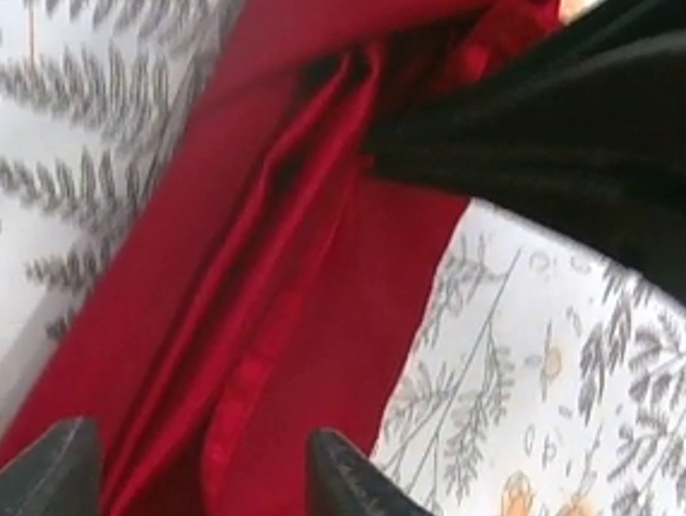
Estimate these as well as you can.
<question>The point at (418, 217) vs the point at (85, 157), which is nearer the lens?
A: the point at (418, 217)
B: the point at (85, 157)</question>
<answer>B</answer>
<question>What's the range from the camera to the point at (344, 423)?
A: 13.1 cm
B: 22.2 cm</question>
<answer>B</answer>
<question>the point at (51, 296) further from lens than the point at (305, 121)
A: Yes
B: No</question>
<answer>B</answer>
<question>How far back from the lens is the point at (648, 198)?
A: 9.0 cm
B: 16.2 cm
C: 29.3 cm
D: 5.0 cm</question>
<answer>B</answer>
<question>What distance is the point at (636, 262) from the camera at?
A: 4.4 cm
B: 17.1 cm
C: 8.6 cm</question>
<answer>B</answer>
